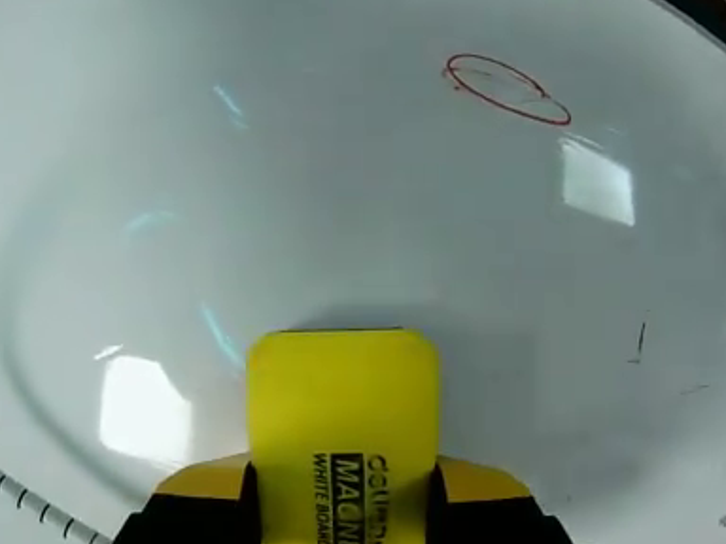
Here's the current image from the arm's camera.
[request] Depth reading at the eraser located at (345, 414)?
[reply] about 90 millimeters
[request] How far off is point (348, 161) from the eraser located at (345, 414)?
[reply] about 83 millimeters
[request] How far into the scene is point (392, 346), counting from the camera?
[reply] about 95 millimeters
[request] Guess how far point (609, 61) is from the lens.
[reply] about 151 millimeters
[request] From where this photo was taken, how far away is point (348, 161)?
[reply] about 133 millimeters
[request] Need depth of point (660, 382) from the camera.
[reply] about 126 millimeters
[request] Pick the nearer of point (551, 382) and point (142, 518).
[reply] point (142, 518)
